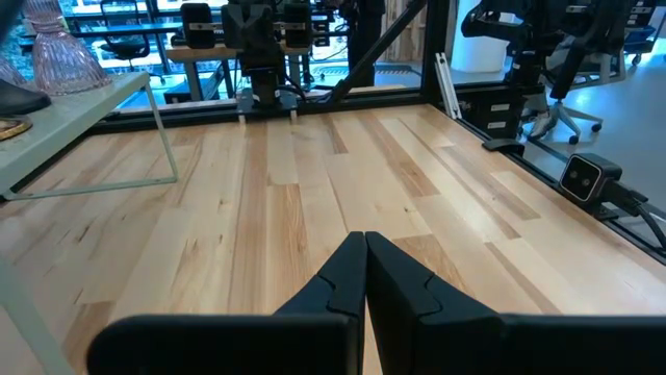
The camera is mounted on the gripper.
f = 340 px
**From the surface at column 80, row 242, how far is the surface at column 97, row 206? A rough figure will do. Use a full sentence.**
The straight-line distance between the surface at column 80, row 242 and the surface at column 97, row 206 is 3 inches.

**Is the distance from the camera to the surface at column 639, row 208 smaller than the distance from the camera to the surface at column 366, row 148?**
Yes.

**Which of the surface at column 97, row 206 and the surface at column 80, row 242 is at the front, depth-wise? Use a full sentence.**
Weighing the surface at column 97, row 206 against the surface at column 80, row 242 for camera distance, the nearer is the surface at column 80, row 242.

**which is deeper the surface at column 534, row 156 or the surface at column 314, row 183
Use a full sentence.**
Of the surface at column 534, row 156 and the surface at column 314, row 183, the more remote from the camera is the surface at column 534, row 156.

